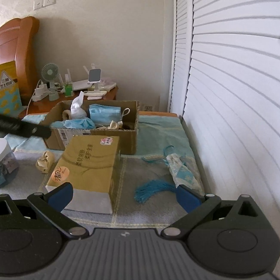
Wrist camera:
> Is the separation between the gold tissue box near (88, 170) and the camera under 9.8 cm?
no
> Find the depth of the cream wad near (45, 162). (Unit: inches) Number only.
10.9
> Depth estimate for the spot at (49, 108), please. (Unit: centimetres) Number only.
69.1
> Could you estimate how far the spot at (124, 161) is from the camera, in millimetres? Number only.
324
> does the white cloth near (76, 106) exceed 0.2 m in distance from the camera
yes
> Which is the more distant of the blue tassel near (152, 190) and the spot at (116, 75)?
spot at (116, 75)
